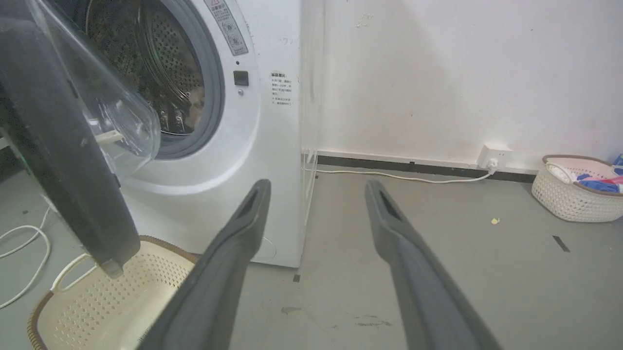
range the spot at 293,188 to the steel drum at 160,63 (cm) = 31.6
spatial distance the spot at 475,86 to the spot at 532,278 (cm) = 61.9
